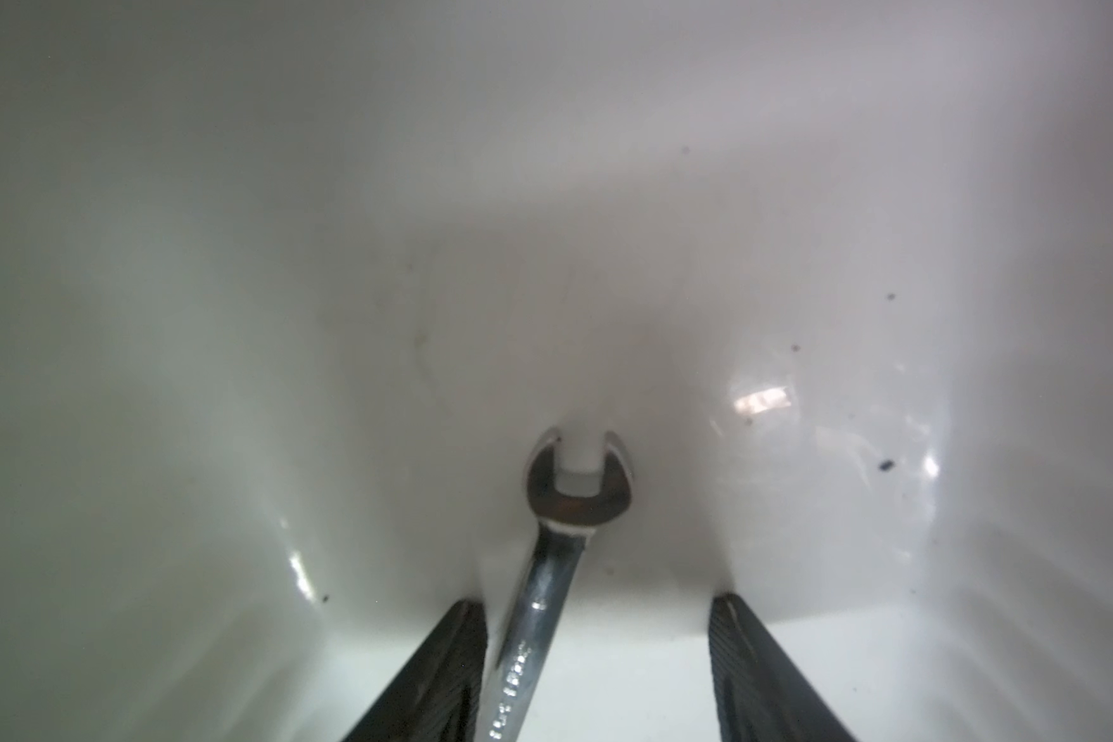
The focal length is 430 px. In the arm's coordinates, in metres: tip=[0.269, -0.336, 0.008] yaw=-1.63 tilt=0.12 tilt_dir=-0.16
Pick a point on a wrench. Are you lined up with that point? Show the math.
Wrench: pixel (576, 513)
Spot straight below the gripper: (603, 616)
Error right in the picture ≈ -0.005 m
Error up in the picture ≈ 0.031 m
Picture right, in the arm's axes = (cos(yaw), sin(yaw)) = (cos(-1.63), sin(-1.63)) = (-0.059, -0.998)
Picture up, in the arm's axes = (-sin(yaw), cos(yaw)) = (0.998, -0.059)
Move = error right × picture right + error up × picture up = -0.005 × (-0.059, -0.998) + 0.031 × (0.998, -0.059) = (0.031, 0.003) m
Target = tip + move = (0.269, -0.336) + (0.031, 0.003) = (0.300, -0.333) m
Distance to move = √(0.031² + 0.003²) = 0.031 m
Lined up (within 0.02 m)? 0.031 ≥ 0.02, so no
